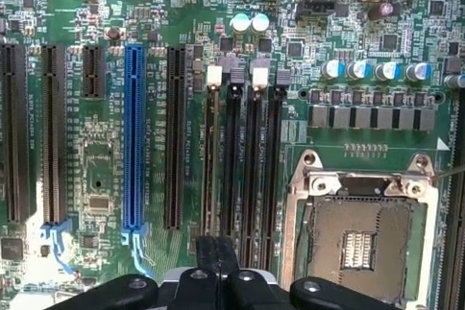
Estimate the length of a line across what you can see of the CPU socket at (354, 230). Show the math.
Real size ≈ 7.7 cm
Endpoints: (284, 226), (434, 236)
Size in pixels = √((434 − 284)² + (236 − 226)²) = 150 px
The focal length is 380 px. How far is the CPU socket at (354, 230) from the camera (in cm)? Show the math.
Depth = focal length × real size / size in pixels = 380 × 7.7 / 150 = 19.5 cm
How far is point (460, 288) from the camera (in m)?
0.194
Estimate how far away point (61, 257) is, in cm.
19.8
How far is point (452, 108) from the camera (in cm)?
18.4
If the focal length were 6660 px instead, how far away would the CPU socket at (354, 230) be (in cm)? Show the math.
Depth = focal length × real size / size in pixels = 6660 × 7.7 / 150 = 341.9 cm
